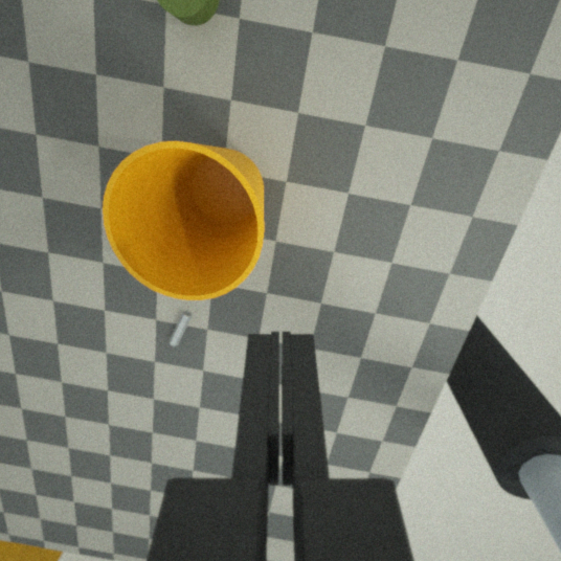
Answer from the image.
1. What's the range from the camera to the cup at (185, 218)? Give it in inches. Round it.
about 11 inches
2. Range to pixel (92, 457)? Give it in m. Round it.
about 0.43 meters
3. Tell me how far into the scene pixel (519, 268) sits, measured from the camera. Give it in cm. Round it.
about 119 centimeters
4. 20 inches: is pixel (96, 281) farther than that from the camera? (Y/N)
N
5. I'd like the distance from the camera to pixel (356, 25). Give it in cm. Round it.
about 24 centimeters
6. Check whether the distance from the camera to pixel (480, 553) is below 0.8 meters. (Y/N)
N
